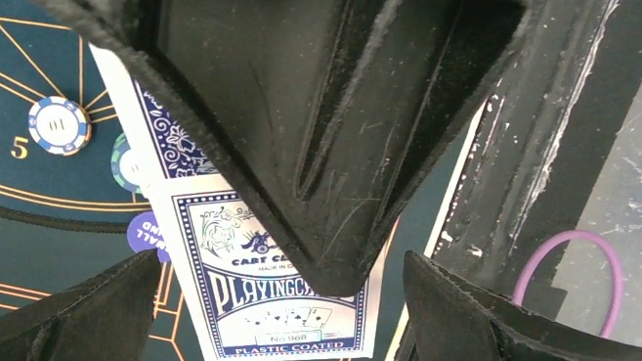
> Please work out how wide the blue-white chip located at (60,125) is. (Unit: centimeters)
around 4 cm
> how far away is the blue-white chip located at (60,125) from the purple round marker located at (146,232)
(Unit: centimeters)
around 10 cm
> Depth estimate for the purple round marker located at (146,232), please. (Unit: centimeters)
around 33 cm
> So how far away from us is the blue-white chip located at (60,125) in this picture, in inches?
around 12 in
